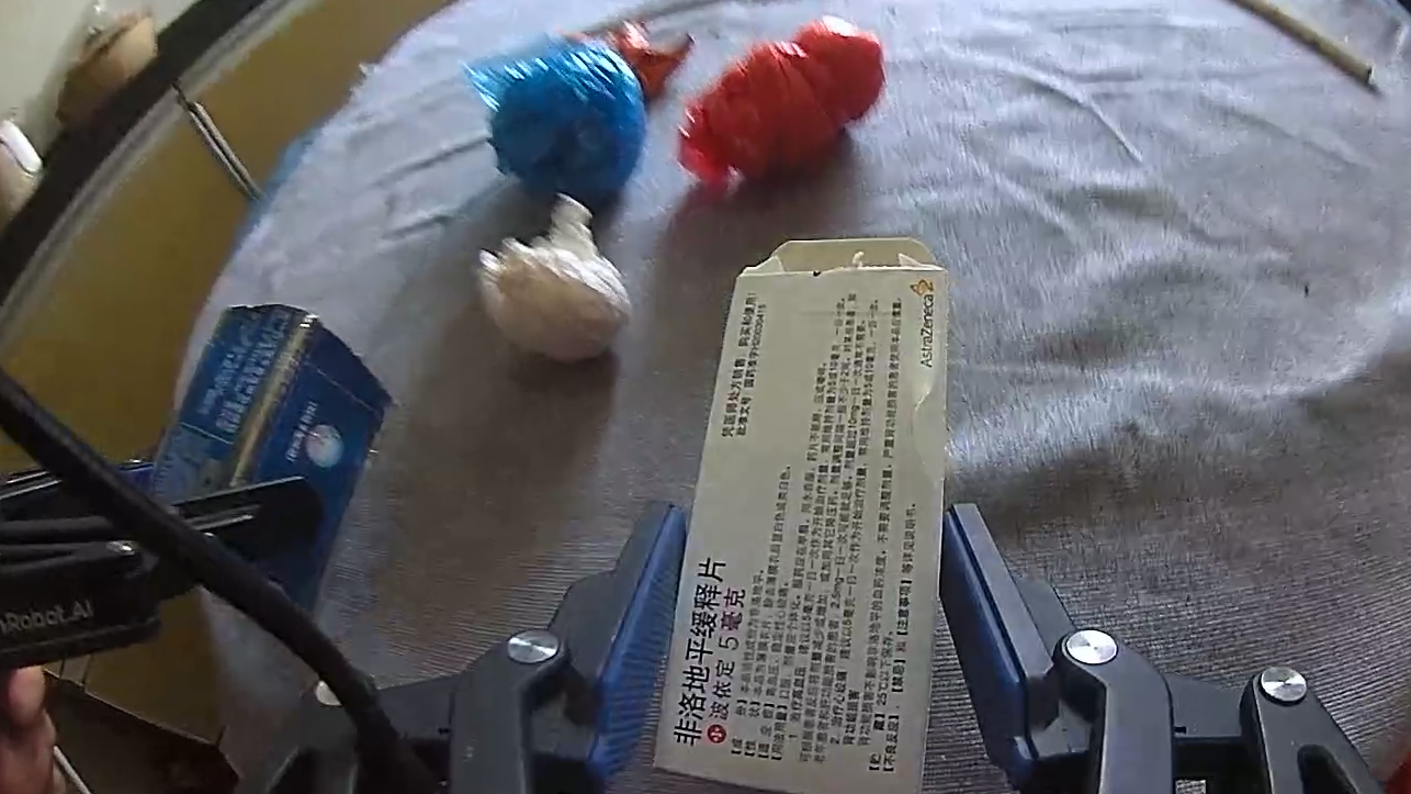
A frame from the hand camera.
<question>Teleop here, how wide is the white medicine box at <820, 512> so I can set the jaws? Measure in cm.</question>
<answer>4.4</answer>
